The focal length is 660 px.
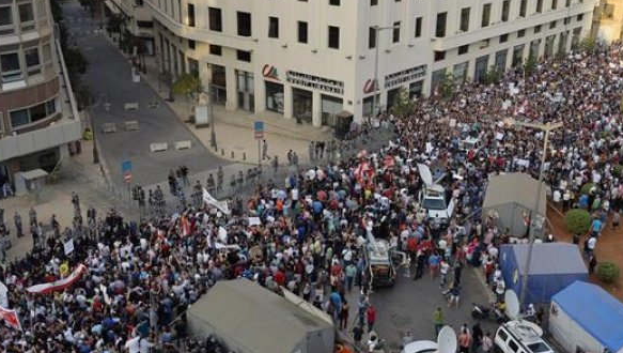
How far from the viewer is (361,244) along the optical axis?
86.9 feet

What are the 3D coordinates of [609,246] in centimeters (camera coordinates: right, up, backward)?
(1327, -311, -2943)

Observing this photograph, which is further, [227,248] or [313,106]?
[313,106]

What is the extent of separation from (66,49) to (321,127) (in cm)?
2624

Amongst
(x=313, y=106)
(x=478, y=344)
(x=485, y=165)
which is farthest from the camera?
(x=313, y=106)

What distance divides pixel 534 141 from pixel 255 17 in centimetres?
2156

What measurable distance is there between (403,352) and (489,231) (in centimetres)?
1103

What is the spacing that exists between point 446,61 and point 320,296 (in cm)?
3297

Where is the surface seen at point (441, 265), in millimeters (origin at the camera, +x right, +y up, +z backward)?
(5184, -3545, -26337)

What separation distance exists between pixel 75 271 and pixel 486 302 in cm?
1535

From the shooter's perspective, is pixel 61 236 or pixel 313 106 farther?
pixel 313 106

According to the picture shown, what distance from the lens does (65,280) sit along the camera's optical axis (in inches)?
915

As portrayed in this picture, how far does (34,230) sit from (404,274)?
16354mm

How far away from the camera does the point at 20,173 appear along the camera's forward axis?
3485cm

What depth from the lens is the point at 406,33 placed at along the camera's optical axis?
1856 inches

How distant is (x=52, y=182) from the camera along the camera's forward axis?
1459 inches

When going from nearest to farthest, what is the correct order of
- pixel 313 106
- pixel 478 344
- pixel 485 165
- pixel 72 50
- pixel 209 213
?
pixel 478 344 < pixel 209 213 < pixel 485 165 < pixel 313 106 < pixel 72 50

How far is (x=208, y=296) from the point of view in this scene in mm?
21817

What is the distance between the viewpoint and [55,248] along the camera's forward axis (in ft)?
87.4

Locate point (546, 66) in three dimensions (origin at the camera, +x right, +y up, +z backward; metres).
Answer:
(21.63, 10.08, -60.59)

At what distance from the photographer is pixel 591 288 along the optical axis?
22.6m

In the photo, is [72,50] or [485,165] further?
[72,50]

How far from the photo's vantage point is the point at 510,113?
44805 mm
